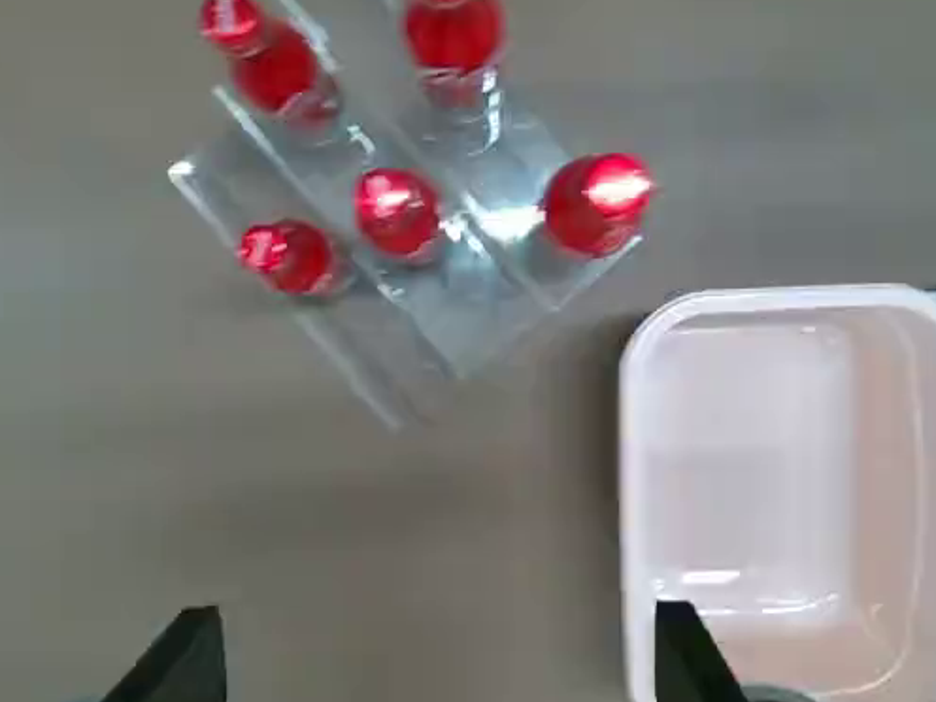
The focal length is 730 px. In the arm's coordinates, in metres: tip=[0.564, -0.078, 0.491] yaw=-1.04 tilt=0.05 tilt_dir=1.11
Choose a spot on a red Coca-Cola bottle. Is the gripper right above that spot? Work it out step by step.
Red Coca-Cola bottle: at (455, 17)
Where the gripper would land: (494, 375)
Error right in the picture ≈ -0.011 m
Error up in the picture ≈ 0.195 m
Picture right, in the arm's axes = (cos(yaw), sin(yaw)) = (cos(-1.04), sin(-1.04)) = (0.506, -0.862)
Picture up, in the arm's axes = (-sin(yaw), cos(yaw)) = (0.862, 0.506)
Move = error right * picture right + error up * picture up = -0.011 * (0.506, -0.862) + 0.195 * (0.862, 0.506) = (0.163, 0.108) m
Goal = tip + move = (0.564, -0.078) + (0.163, 0.108) = (0.727, 0.030) m
Length of the move = sqrt(0.163^2 + 0.108^2) = 0.196 m
Lined up (within 0.02 m)? 0.196 >= 0.02, so no
